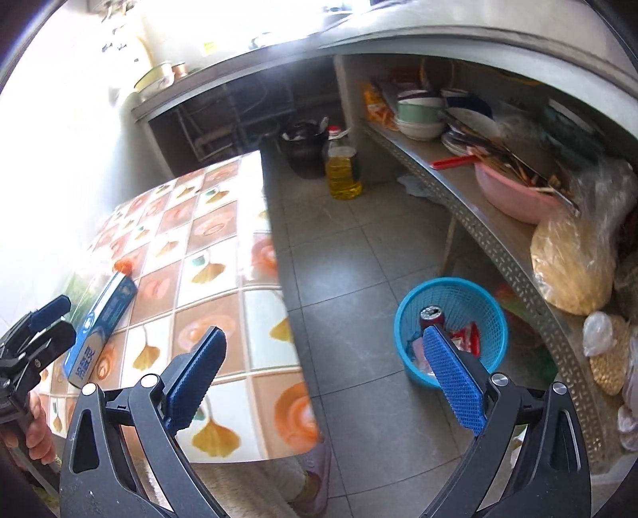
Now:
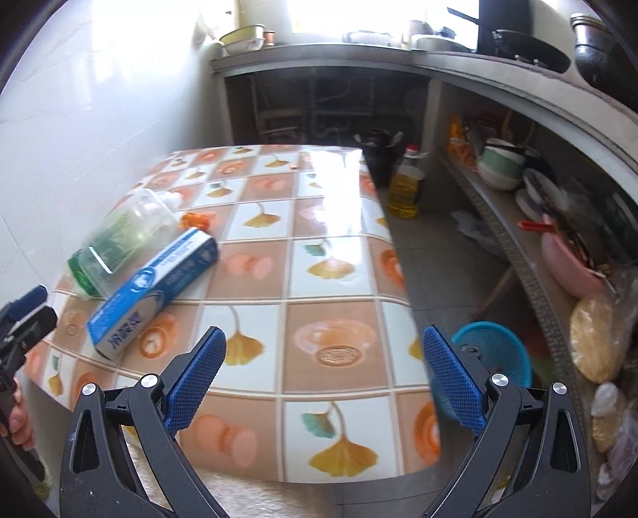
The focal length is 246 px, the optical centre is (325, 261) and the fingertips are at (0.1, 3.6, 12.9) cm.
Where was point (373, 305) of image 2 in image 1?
[237, 297]
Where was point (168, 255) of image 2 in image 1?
[101, 298]
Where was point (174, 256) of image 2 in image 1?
[104, 297]
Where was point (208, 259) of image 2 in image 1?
[129, 293]
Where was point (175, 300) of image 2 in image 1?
[113, 332]
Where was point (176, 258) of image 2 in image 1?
[105, 299]
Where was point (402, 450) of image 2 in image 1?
[262, 433]
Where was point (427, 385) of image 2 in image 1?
[296, 366]
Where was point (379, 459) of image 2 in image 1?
[242, 441]
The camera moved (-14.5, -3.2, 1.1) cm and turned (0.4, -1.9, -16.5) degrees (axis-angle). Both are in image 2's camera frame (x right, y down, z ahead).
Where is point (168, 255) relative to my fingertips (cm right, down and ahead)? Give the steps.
In image 1: (101, 298)
Lens distortion: too large to triangulate
Estimated depth ≈ 25.1 cm
Right of the camera ≈ -18.8 cm
Down from the camera ≈ -0.7 cm
From the fingertips = (right, down, depth) - fingertips = (-18.8, -0.7, 25.1) - (0.1, 3.6, 12.9) = (-18.9, -4.3, 12.2) cm
Between the fingers? no
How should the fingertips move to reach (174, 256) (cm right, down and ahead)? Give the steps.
In image 1: (104, 297)
Lens distortion: too large to triangulate
Estimated depth ≈ 25.1 cm
Right of the camera ≈ -17.9 cm
Down from the camera ≈ -0.7 cm
From the fingertips = (right, down, depth) - fingertips = (-17.9, -0.7, 25.1) - (0.1, 3.6, 12.9) = (-18.0, -4.3, 12.2) cm
Between the fingers? no
